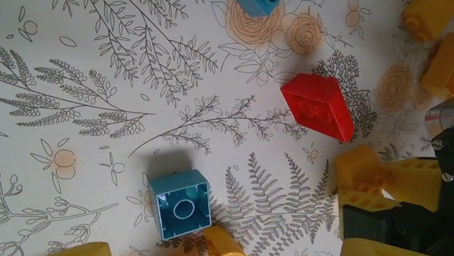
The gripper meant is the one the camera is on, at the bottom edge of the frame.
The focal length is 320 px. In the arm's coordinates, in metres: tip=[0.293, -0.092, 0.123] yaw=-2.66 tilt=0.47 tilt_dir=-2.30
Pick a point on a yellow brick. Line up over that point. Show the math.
Yellow brick: pixel (433, 7)
Spot straight below the gripper: (144, 149)
Offset right in the image ≈ 0.215 m
Offset up in the image ≈ 0.084 m
Image right, in the arm's axes = (cos(yaw), sin(yaw)) = (cos(-2.66), sin(-2.66)) = (-0.886, -0.463)
Image up, in the arm's axes = (-sin(yaw), cos(yaw)) = (0.463, -0.886)
Move = offset right * image right + offset up * image up = 0.215 * (-0.886, -0.463) + 0.084 * (0.463, -0.886) = (-0.152, -0.174) m
New position = tip + move = (0.293, -0.092) + (-0.152, -0.174) = (0.141, -0.266) m
Distance to move = sqrt((-0.152)^2 + (-0.174)^2) = 0.231 m
Lined up to begin with (within 0.02 m)? 0.231 >= 0.02, so no
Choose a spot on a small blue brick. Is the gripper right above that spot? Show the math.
Small blue brick: pixel (181, 210)
Spot straight below the gripper: (144, 149)
Offset right in the image ≈ 0.016 m
Offset up in the image ≈ -0.037 m
Image right, in the arm's axes = (cos(yaw), sin(yaw)) = (cos(-2.66), sin(-2.66)) = (-0.886, -0.463)
Image up, in the arm's axes = (-sin(yaw), cos(yaw)) = (0.463, -0.886)
Move = offset right * image right + offset up * image up = 0.016 * (-0.886, -0.463) + (-0.037) * (0.463, -0.886) = (-0.031, 0.025) m
New position = tip + move = (0.293, -0.092) + (-0.031, 0.025) = (0.262, -0.067) m
Distance to move = sqrt((-0.031)^2 + 0.025^2) = 0.040 m
Lined up (within 0.02 m)? 0.040 >= 0.02, so no
